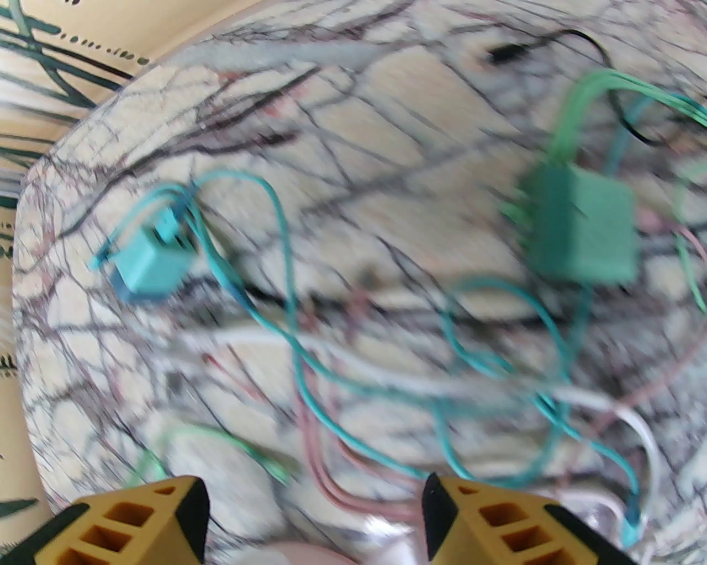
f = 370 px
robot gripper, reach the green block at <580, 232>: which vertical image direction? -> up
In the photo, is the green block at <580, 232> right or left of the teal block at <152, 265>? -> right
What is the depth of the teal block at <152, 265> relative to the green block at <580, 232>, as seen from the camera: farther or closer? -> farther
